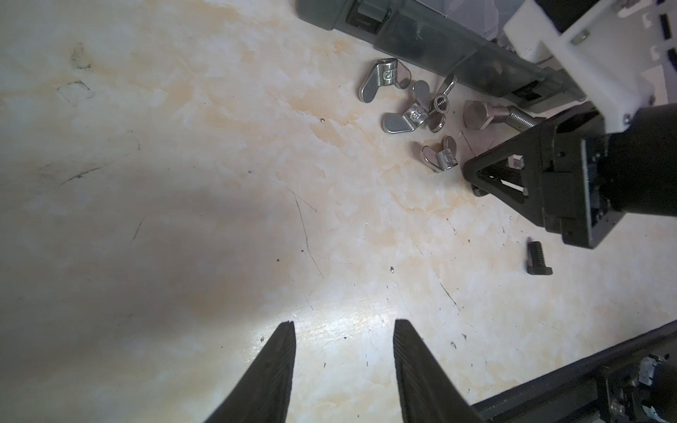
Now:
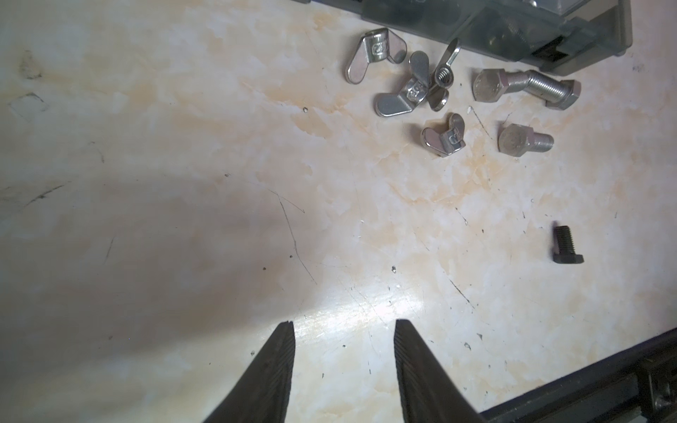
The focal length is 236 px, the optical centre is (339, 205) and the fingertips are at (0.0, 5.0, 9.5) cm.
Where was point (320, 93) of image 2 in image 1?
[336, 107]
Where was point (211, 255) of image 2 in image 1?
[230, 244]
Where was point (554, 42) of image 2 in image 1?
[531, 84]
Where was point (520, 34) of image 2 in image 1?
[504, 75]
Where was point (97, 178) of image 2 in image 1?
[132, 164]
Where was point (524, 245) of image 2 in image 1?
[503, 257]
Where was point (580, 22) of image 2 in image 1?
[551, 71]
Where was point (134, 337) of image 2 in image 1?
[152, 318]
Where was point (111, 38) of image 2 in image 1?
[156, 40]
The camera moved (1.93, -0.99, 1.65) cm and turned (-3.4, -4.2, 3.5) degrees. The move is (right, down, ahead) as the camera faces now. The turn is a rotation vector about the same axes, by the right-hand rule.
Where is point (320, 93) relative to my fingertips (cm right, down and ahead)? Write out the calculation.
In image 1: (336, 107)
Lens distortion: small
Corrected for the turn = (336, 107) rotated by (3.4, 4.2, -3.5) degrees = (347, 90)
Parallax in x = 347 - 320 = 27 px
Pixels from centre = 347 - 339 = 8 px
Depth = (focal length * move right - pixels from centre * move ahead) / parallax = (236 * 1.93 - 8 * 1.65) / 27 = (455.48 - 13.2) / 27 = 442.28 / 27 = 16.4 cm
Right of the camera ≈ -1.3 cm
Down from the camera ≈ -7.2 cm
Offset = (right, down, depth) - fingertips = (-1.3, -7.2, 16.4) - (0.0, 5.0, 9.5) = (-1.3, -12.2, 6.9) cm
Between the fingers? no
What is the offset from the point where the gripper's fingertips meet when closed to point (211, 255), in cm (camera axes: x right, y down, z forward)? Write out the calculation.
In image 1: (230, 244)
Lens distortion: small
Corrected for the turn = (230, 244) rotated by (3.4, 4.2, -3.5) degrees = (253, 235)
Parallax in x = 253 - 211 = 42 px
Pixels from centre = 253 - 339 = -86 px
Depth = (focal length * move right - pixels from centre * move ahead) / parallax = (236 * 1.93 - (-86) * 1.65) / 42 = (455.48 - (-141.9)) / 42 = 597.38 / 42 = 14.2 cm
Right of the camera ≈ -7.7 cm
Down from the camera ≈ 2.8 cm
Offset = (right, down, depth) - fingertips = (-7.7, 2.8, 14.2) - (0.0, 5.0, 9.5) = (-7.7, -2.2, 4.7) cm
Between the fingers? no
